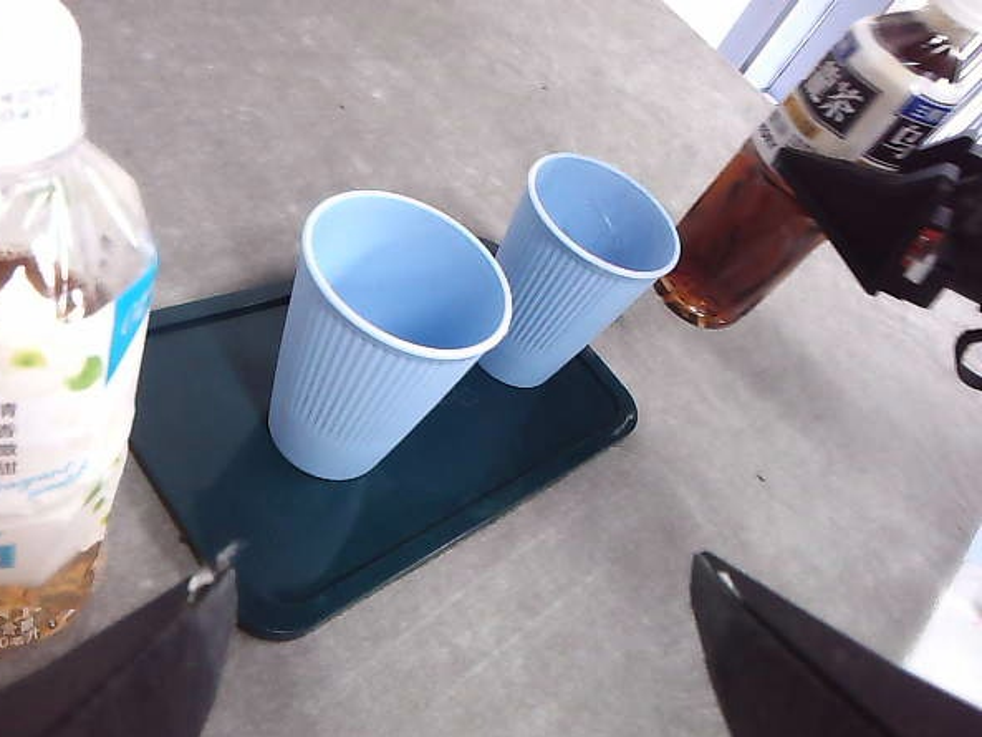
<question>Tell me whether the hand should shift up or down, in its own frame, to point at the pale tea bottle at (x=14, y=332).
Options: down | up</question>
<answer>up</answer>
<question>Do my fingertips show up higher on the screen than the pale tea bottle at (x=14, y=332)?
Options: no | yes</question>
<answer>no</answer>
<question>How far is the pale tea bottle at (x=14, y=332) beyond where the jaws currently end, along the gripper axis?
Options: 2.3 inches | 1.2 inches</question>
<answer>1.2 inches</answer>
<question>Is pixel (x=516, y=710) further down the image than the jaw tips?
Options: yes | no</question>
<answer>yes</answer>
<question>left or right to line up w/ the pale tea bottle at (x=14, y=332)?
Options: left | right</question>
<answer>left</answer>
